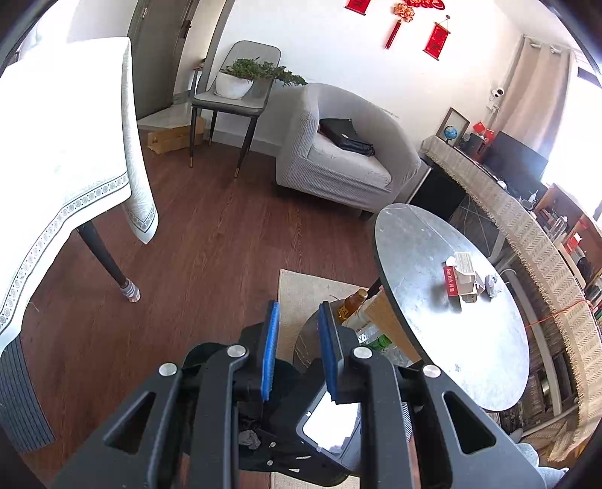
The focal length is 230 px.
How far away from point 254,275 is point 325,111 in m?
1.119

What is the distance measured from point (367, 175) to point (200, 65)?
2813 mm

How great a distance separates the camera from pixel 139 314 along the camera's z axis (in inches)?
23.18

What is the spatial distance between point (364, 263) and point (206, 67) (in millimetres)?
1677

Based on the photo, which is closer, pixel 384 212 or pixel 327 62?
pixel 384 212

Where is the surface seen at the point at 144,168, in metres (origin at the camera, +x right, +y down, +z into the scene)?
(-0.303, -0.159, 0.359)

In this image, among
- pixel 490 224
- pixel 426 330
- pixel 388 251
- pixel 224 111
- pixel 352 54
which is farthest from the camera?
pixel 490 224

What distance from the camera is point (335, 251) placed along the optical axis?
3.700ft

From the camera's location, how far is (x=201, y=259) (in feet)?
2.717

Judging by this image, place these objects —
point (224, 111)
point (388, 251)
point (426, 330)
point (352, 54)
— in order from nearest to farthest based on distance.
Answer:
point (426, 330)
point (388, 251)
point (224, 111)
point (352, 54)

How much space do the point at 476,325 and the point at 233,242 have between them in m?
0.886

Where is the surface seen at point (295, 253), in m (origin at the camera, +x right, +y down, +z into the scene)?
(-0.015, 0.018, 1.024)

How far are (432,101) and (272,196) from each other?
1440mm

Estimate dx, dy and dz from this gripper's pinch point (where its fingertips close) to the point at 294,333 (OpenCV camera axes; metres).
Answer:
(-0.015, 0.249, 0.617)

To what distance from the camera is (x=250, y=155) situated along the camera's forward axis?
158.3 centimetres

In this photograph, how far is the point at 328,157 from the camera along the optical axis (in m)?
1.059

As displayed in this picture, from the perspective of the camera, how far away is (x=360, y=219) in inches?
56.84

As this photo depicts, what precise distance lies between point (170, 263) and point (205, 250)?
0.153 meters

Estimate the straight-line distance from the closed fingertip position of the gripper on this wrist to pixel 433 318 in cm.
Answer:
22.3

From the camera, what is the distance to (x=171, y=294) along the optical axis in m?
0.684

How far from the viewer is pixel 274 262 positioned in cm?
94.5

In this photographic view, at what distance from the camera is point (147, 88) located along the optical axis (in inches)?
57.26

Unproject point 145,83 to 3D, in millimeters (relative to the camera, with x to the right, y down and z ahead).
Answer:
(-1441, -1552, 1372)

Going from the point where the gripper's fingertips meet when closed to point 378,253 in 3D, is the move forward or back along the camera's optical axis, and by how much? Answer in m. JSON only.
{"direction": "forward", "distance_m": 0.179}

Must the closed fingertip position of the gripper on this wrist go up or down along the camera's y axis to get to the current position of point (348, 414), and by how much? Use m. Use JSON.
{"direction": "down", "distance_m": 0.111}

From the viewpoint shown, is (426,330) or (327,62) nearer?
(426,330)

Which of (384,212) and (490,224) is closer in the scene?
(384,212)
